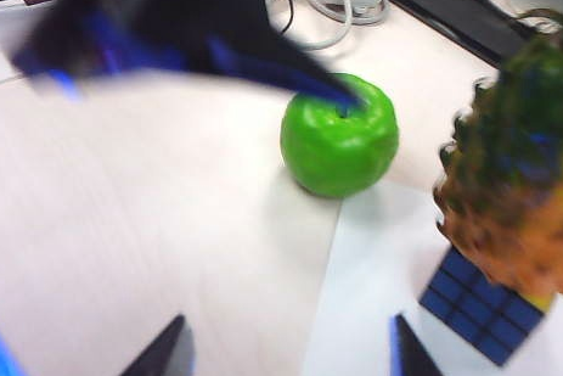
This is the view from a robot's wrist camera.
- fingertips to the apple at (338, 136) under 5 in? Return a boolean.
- false
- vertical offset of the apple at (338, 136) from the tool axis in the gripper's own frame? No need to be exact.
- Shift 11 cm down.
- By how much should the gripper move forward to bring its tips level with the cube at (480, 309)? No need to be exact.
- About 14 cm, forward only.
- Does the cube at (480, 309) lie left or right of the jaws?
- Right, that's it.
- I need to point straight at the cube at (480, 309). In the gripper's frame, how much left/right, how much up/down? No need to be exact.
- Go 8 cm right and 17 cm down.
